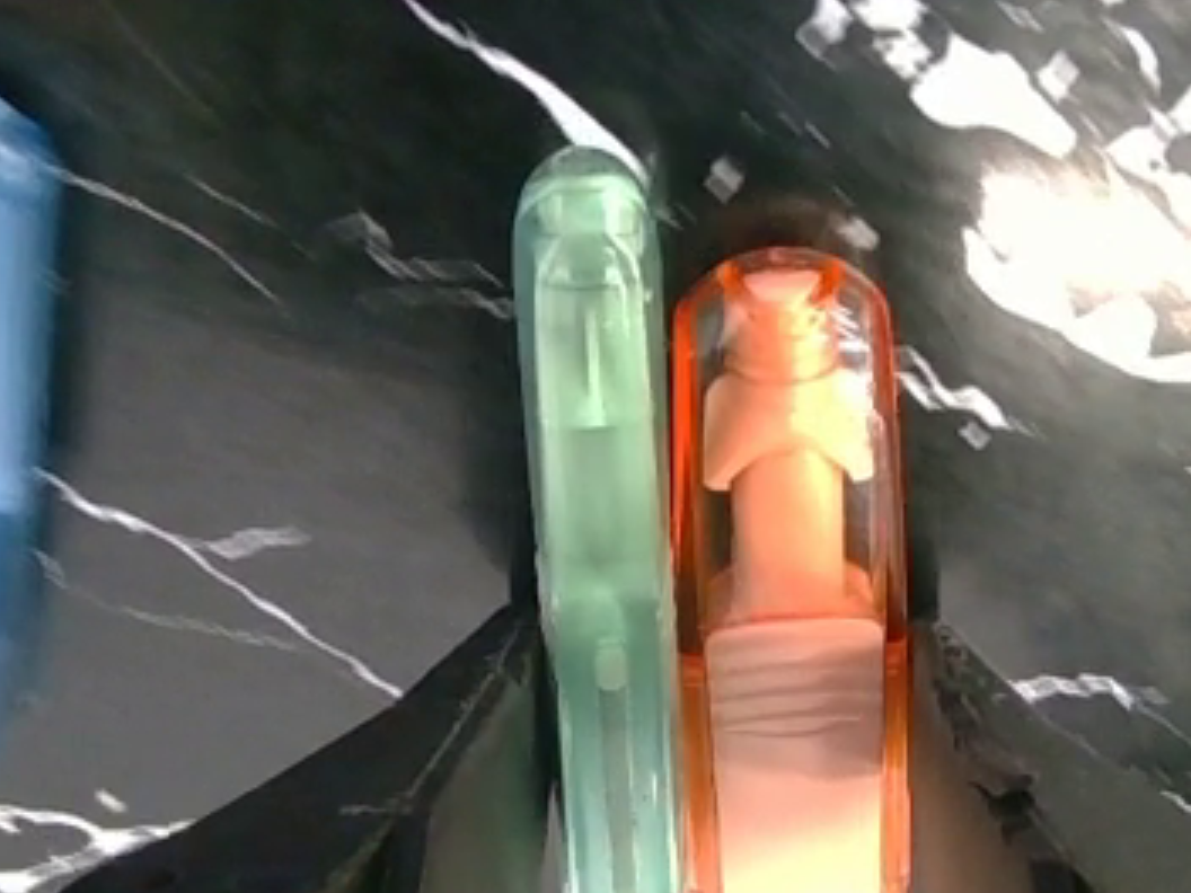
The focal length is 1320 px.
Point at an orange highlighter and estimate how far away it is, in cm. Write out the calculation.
Location: (793, 566)
Edge pixels: (679, 599), (905, 594)
Span in the image = √((905 − 679)² + (599 − 594)²) = 226 px
Physical span ≈ 2.3 cm
Depth = focal length × physical span / span in the image = 1320 × 2.3 / 226 = 13.4 cm
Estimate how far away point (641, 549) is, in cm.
13.1
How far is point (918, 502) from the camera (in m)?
0.144
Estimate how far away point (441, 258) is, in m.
0.129
